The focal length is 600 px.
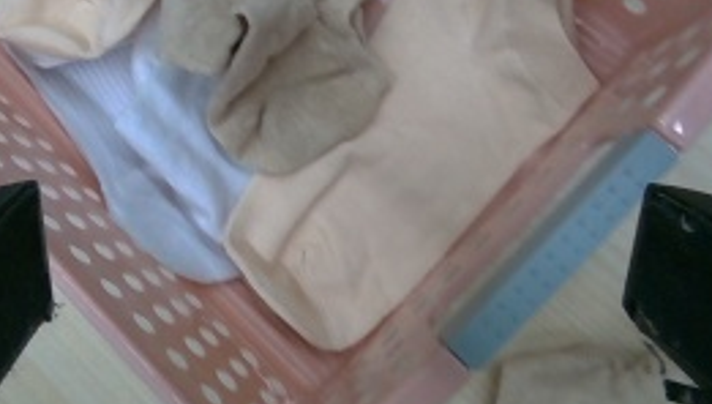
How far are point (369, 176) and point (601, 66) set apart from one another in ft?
0.33

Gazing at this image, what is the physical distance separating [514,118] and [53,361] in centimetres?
22.3

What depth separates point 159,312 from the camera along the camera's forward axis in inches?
7.83

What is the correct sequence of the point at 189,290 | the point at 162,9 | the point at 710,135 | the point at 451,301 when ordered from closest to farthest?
1. the point at 451,301
2. the point at 162,9
3. the point at 189,290
4. the point at 710,135

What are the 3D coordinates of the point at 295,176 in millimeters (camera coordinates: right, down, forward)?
(-25, -11, 239)

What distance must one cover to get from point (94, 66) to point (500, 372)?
0.696ft

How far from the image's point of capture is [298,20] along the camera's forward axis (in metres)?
0.20

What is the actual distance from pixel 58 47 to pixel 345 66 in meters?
0.11

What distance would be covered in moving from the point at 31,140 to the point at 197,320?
99mm

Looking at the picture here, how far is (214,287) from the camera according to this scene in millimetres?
246

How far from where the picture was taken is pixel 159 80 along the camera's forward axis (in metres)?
0.22

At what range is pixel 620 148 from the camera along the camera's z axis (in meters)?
0.17

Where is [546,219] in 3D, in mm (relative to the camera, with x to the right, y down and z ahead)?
(54, 5, 178)

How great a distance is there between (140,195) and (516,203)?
146 millimetres

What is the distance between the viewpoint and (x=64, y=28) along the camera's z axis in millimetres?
227

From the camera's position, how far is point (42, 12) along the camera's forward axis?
228mm

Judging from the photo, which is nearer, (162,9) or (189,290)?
(162,9)

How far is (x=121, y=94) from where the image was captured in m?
0.25

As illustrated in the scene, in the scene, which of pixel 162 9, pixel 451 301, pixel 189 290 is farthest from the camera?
pixel 189 290

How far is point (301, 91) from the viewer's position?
23.5cm

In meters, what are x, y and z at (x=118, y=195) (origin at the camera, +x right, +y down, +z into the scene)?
(-0.096, -0.003, 0.231)

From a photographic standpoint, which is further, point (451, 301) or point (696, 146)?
point (696, 146)

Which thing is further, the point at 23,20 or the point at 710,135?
the point at 710,135
